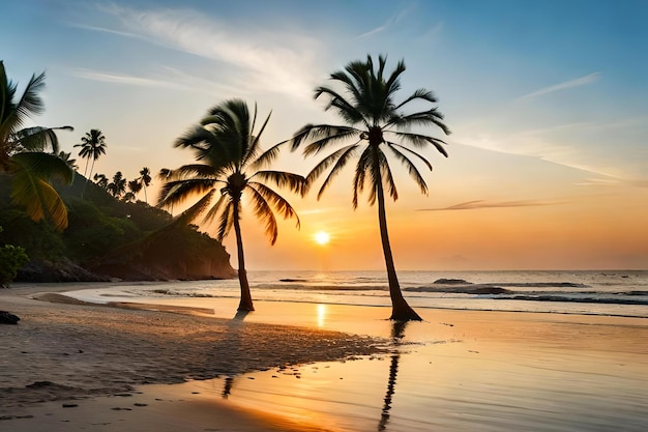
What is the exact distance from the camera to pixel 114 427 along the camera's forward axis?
15.7ft

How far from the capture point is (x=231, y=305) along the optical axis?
31812 millimetres

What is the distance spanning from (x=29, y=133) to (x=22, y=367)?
15.3 m

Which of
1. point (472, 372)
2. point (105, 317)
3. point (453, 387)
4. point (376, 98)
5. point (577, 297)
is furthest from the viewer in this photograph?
point (577, 297)

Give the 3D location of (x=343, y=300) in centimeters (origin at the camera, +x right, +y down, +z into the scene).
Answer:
(140, 621, 3919)

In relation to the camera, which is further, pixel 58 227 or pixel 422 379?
pixel 58 227

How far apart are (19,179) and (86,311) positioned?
197 inches

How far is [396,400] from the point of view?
705cm

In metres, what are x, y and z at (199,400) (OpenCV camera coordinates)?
(-1.48, 2.18, 6.34)

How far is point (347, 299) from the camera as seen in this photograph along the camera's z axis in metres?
41.1

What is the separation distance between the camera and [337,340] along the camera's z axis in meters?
14.2

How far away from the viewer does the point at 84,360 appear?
28.2 ft

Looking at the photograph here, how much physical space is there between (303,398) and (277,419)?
1.32m

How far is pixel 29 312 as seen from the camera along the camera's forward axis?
1631cm

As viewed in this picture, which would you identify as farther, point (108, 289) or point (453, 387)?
point (108, 289)

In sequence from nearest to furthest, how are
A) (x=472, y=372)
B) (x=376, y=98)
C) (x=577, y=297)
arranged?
(x=472, y=372), (x=376, y=98), (x=577, y=297)

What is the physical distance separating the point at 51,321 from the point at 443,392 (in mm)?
10770

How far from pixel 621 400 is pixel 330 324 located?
12.8 m

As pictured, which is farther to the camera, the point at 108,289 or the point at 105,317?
the point at 108,289

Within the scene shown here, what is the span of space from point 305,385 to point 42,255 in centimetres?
7598

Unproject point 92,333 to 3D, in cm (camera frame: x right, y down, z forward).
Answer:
(-526, 266, 1218)

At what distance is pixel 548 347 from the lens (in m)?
13.8

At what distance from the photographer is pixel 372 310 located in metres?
29.6
